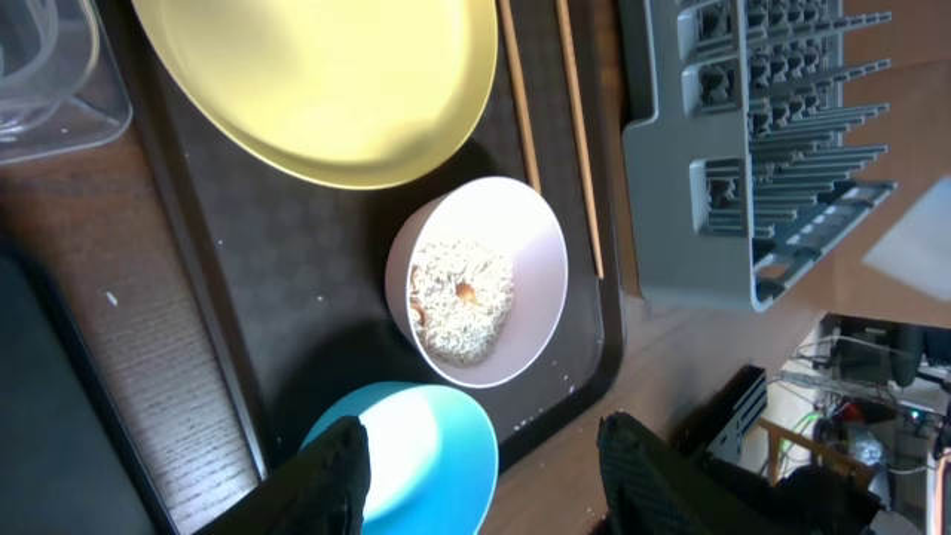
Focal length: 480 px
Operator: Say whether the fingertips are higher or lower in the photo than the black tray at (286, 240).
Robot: The fingertips are lower in the photo.
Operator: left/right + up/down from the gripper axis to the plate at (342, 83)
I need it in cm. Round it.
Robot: Needs 7 centimetres to the left and 5 centimetres up to point at the plate.
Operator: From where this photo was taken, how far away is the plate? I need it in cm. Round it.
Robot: It's roughly 25 centimetres from the lens.
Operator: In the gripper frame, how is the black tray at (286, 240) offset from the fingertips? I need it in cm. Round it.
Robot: Using the gripper's own axes, the move from the fingertips to the black tray at (286, 240) is 10 centimetres to the left, 2 centimetres down and 15 centimetres forward.
